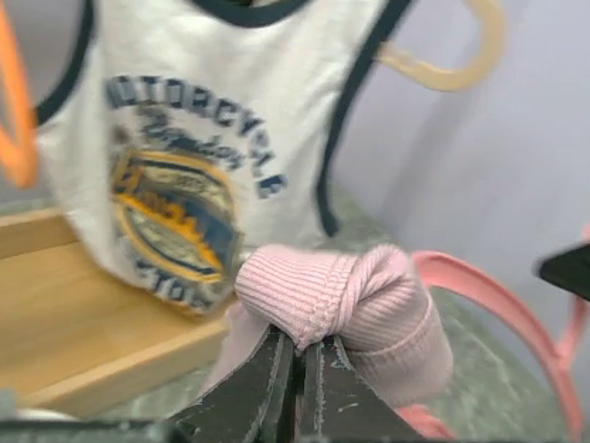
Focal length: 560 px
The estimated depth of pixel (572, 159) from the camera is 71.2 centimeters.
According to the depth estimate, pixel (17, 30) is 61.0 centimeters from the camera.
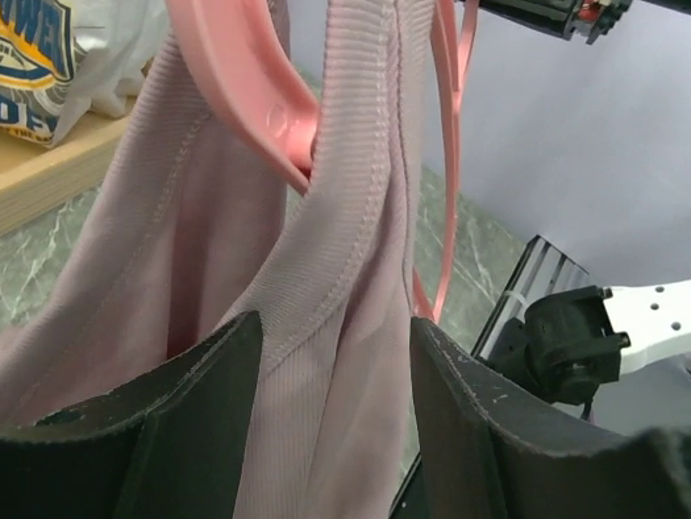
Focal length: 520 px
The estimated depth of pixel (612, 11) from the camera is 22.2 centimeters.
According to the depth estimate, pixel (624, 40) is 57.5 centimeters from the camera.
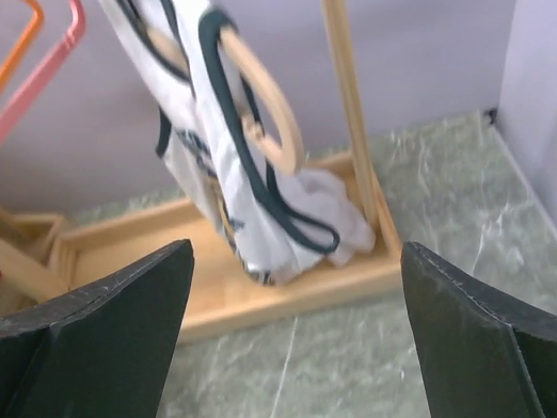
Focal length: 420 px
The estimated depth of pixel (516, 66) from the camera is 63.2 centimeters.
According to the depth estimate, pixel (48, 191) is 83.5 centimeters from the camera.
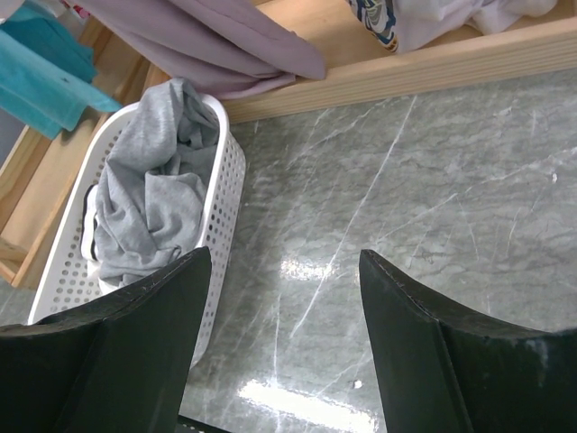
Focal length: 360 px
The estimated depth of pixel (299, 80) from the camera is 42.1 centimeters.
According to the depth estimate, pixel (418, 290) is 9.9 centimeters from the camera.
